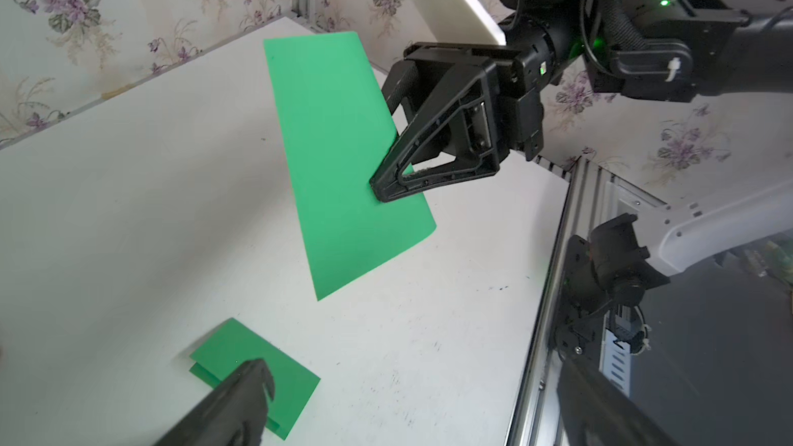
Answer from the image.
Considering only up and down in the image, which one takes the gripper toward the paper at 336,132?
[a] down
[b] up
b

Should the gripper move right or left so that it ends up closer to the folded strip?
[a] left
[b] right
a

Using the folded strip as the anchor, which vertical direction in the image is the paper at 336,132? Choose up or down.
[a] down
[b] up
b

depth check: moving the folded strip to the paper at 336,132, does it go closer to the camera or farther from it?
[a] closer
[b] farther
a

